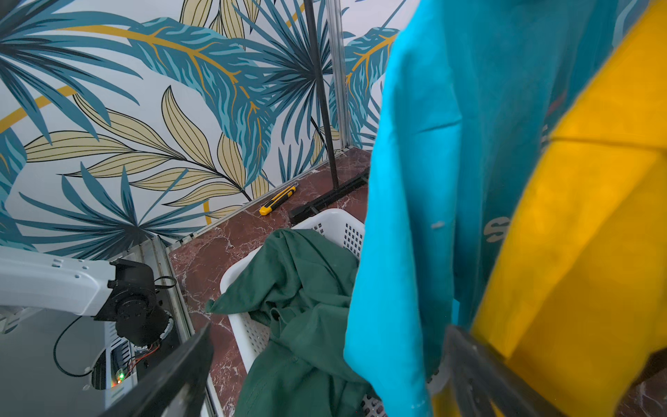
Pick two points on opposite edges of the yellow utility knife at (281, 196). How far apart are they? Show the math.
Actual size ≈ 15.3 cm
Endpoints: (260, 214), (297, 184)
Apparent size = √((297 - 260)² + (214 - 184)²) = 48 px
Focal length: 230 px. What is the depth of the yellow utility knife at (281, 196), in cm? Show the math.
Depth = focal length · actual size / apparent size = 230 · 15.3 / 48 = 73.3 cm
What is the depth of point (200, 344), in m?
0.086
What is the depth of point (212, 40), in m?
0.584
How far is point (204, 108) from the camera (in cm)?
63.2
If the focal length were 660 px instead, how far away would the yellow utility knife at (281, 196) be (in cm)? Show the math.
Depth = focal length · actual size / apparent size = 660 · 15.3 / 48 = 210.4 cm
